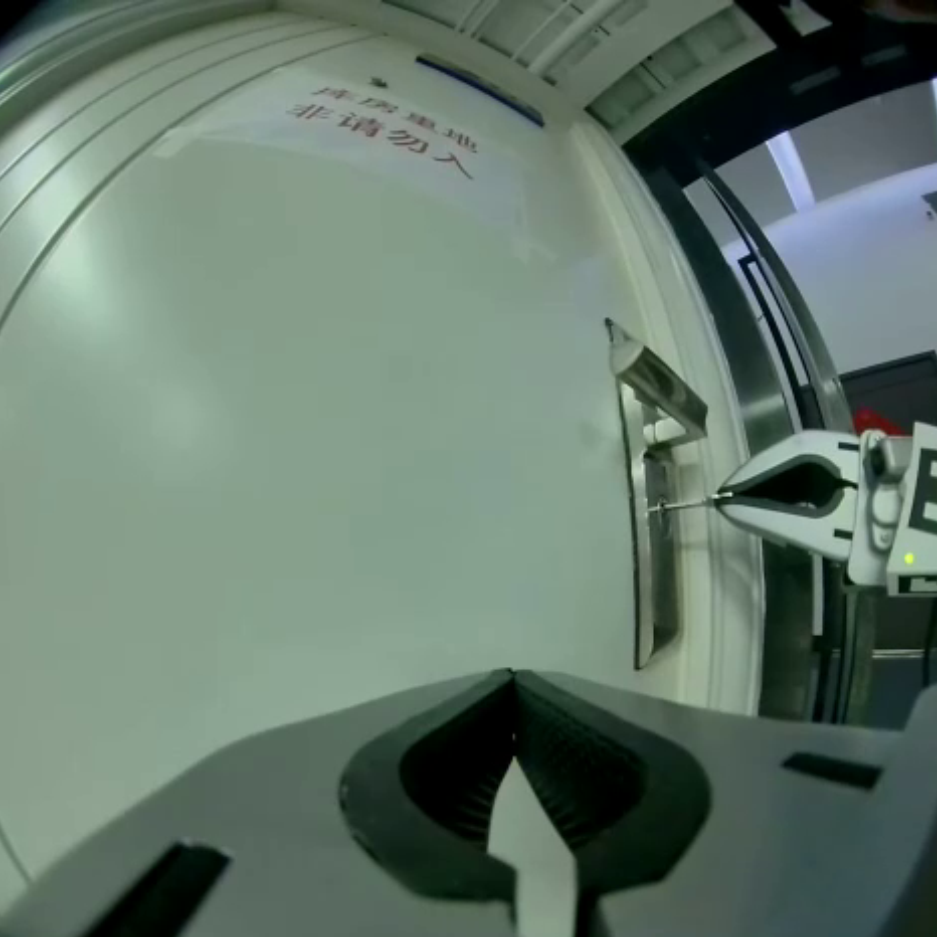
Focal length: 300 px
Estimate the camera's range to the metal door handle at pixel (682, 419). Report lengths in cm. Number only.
20.8

